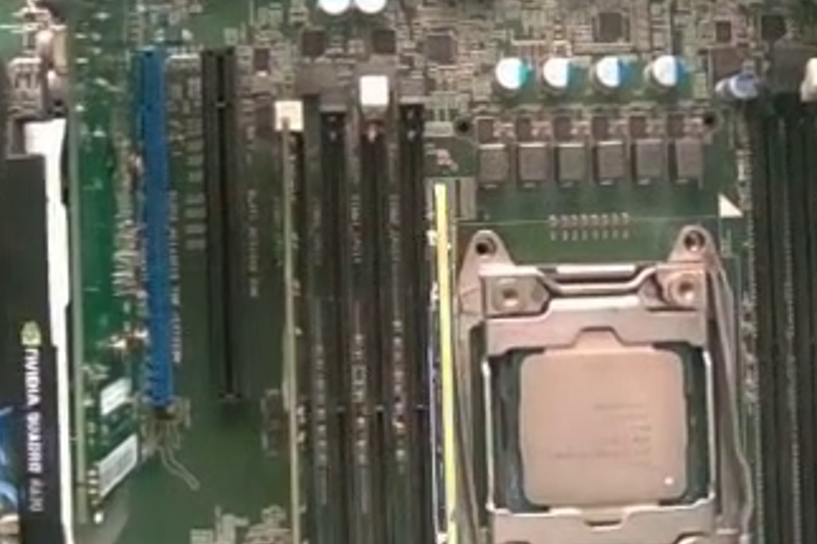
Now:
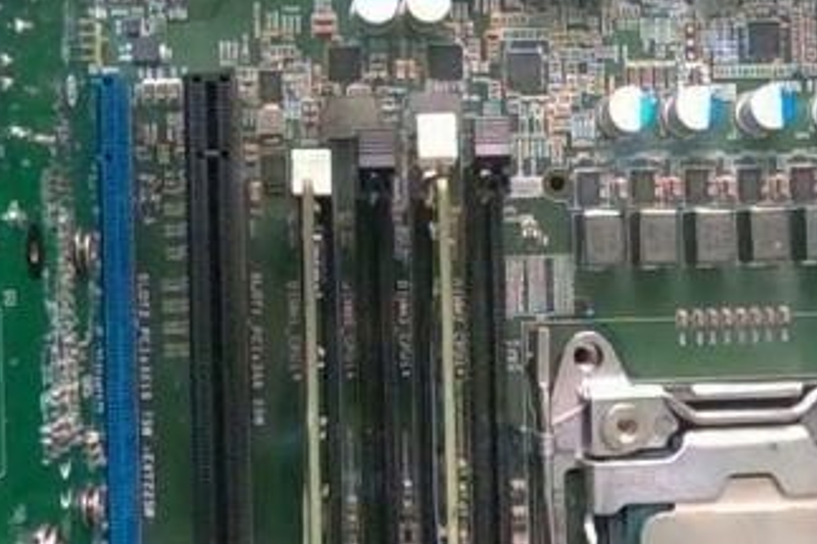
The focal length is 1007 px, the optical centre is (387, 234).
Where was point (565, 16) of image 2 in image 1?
[469, 9]
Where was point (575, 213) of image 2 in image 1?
[476, 148]
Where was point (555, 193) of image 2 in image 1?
[462, 134]
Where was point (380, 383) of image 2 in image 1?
[338, 265]
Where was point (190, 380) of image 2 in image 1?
[206, 264]
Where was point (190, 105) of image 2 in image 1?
[206, 71]
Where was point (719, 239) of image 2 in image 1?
[575, 164]
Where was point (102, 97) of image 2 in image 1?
[144, 66]
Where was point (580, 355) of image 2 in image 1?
[480, 247]
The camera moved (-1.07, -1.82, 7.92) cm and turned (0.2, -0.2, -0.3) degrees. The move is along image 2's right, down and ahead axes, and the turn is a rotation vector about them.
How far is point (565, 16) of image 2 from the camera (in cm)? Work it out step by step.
Match in image 1: (469, 9)
Lens distortion: small
Corrected for the turn = (469, 9) rotated by (-0.2, 0.2, 0.3) degrees = (474, 13)
Disparity in x = 474 - 565 = -91 px
Pixels from centre = 474 - 387 = 87 px
Depth = (focal length × move right - pixels from centre × move ahead) / disparity = (1007 × (-1.07) - 87 × 7.92) / (-91) = (-1077.49 - 689.04) / (-91) = -1766.53 / (-91) = 19.4 cm
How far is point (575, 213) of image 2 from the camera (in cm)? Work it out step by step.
Match in image 1: (476, 148)
Lens distortion: small
Corrected for the turn = (476, 148) rotated by (-0.2, 0.2, 0.3) degrees = (480, 152)
Disparity in x = 480 - 575 = -95 px
Pixels from centre = 480 - 387 = 93 px
Depth = (focal length × move right - pixels from centre × move ahead) / disparity = (1007 × (-1.07) - 93 × 7.92) / (-95) = (-1077.49 - 736.56) / (-95) = -1814.05 / (-95) = 19.1 cm
